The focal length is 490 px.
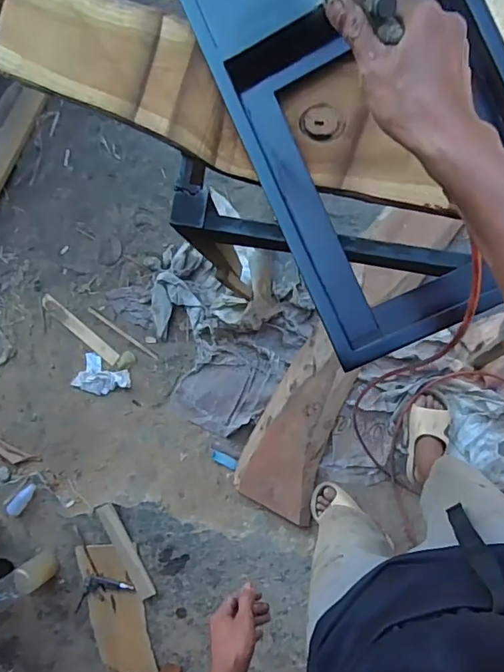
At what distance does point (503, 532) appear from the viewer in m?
0.574

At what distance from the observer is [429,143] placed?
1.206ft

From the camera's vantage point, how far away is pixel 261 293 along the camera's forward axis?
1.346m

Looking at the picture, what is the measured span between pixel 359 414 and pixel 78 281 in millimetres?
924

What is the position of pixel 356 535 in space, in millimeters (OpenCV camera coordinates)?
(169, 324, 763)

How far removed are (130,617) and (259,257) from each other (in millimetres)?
1048

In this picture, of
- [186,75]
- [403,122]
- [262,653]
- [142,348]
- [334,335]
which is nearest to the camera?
[403,122]

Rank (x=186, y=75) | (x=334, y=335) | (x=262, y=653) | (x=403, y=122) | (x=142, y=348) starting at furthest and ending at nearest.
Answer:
1. (x=142, y=348)
2. (x=262, y=653)
3. (x=186, y=75)
4. (x=334, y=335)
5. (x=403, y=122)

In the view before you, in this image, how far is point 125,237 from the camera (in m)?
1.497

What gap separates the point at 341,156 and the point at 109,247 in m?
1.033

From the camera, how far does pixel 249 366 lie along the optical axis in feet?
4.605

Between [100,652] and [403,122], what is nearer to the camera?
[403,122]

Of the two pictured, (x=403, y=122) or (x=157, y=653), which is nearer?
(x=403, y=122)

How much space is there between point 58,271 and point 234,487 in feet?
2.747

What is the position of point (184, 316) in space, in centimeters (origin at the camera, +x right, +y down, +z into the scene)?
(-19.8, -5.2, 146.1)

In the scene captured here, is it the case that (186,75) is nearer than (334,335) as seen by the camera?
No

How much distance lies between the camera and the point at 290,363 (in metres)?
1.366

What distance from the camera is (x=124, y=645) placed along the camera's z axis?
131.0 centimetres

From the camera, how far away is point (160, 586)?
4.310 feet

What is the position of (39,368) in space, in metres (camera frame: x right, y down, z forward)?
(-0.640, 0.106, 1.508)

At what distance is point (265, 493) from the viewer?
1318 millimetres

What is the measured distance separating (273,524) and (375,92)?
45.88 inches

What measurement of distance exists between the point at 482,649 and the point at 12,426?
1.450m
